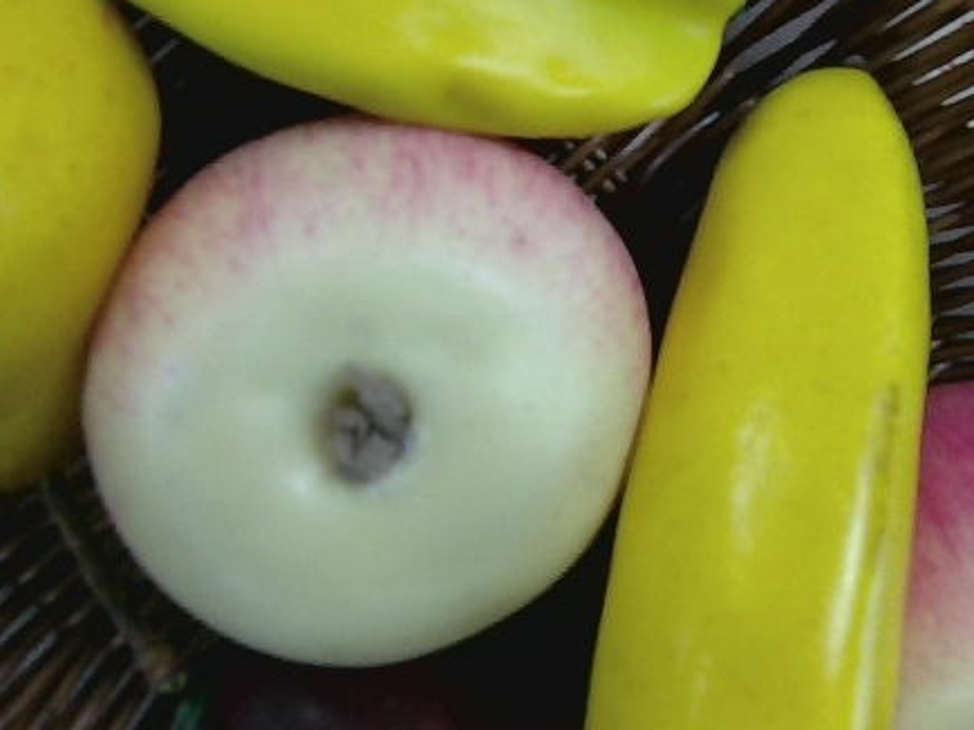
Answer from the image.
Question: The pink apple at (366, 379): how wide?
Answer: 70 mm.

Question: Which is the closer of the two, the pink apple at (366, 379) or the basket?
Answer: The pink apple.

